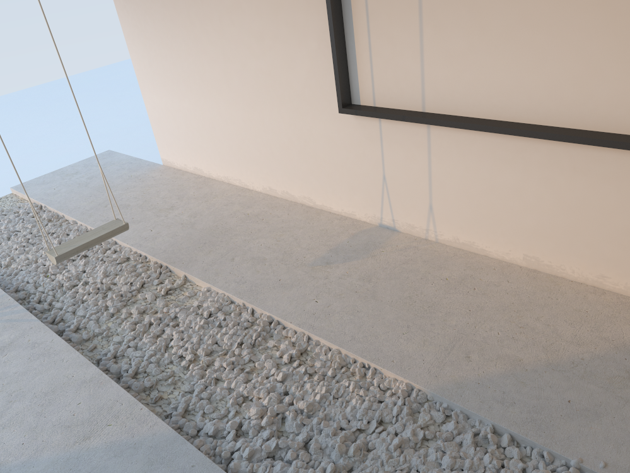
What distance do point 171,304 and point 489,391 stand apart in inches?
74.8

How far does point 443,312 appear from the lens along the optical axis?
109 inches

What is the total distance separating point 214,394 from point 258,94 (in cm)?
223

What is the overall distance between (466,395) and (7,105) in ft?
43.5

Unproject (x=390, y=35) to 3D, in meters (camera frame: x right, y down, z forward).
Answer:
(0.39, -1.03, 2.99)

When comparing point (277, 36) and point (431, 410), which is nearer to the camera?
point (431, 410)

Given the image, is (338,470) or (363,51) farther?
(363,51)

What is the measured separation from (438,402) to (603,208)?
1195 millimetres

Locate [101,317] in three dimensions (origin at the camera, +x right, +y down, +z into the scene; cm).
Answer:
(-124, 47, 321)

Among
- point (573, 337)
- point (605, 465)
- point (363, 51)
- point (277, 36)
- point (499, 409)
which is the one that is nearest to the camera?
point (605, 465)

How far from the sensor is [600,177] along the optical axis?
254cm

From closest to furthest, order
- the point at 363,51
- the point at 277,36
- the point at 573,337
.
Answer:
the point at 573,337, the point at 363,51, the point at 277,36

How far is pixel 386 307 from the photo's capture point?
9.39 feet

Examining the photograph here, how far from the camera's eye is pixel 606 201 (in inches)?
101

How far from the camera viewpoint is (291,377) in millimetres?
2536

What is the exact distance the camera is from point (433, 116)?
295 centimetres

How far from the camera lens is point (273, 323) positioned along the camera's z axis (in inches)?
114

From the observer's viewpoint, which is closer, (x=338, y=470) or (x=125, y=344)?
(x=338, y=470)

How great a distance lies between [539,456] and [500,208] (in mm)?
1390

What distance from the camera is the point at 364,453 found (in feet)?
6.82

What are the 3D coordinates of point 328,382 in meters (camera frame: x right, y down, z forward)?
(0.06, 0.65, 2.45)

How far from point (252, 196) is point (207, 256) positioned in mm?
910

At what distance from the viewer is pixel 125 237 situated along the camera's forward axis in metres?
4.06
